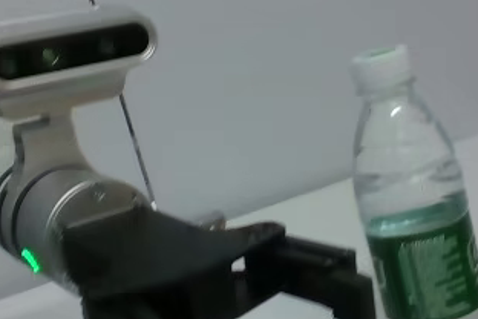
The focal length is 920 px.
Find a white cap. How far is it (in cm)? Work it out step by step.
Location: (382, 69)
Opposite edges: (353, 75), (410, 61)
Span in the image = √((410 − 353)² + (75 − 61)²) = 59 px
Physical span ≈ 3.0 cm
Distance = focal length × physical span / span in the image = 920 × 3.0 / 59 = 46.8 cm
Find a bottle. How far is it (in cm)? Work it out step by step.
Location: (409, 186)
Opposite edges: (362, 220), (467, 197)
Span in the image = √((467 − 362)² + (220 − 197)²) = 107 px
Physical span ≈ 5.8 cm
Distance = focal length × physical span / span in the image = 920 × 5.8 / 107 = 49.9 cm
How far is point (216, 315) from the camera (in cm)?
37.9
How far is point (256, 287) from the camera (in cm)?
40.3
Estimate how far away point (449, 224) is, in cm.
49.8
